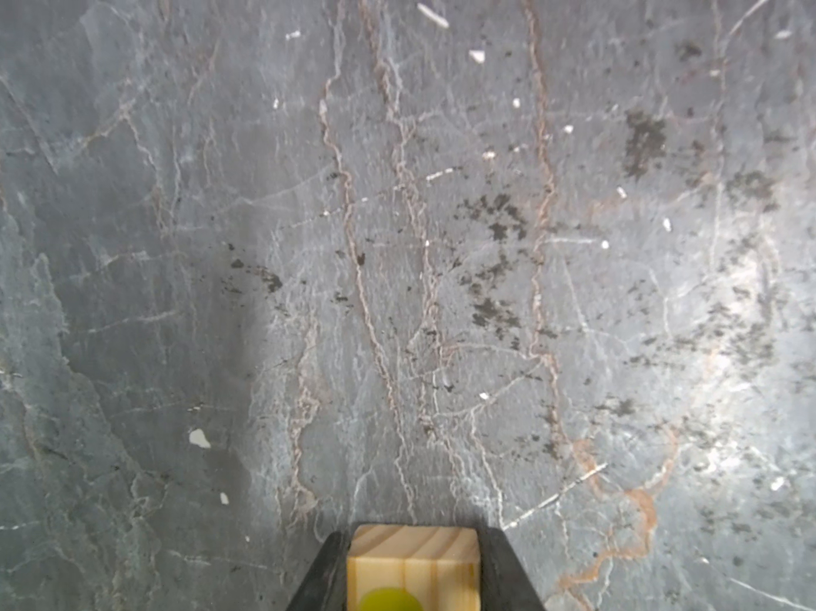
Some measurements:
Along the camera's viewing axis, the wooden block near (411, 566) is 8.2 centimeters out.
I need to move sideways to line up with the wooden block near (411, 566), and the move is 0.1 centimeters left.
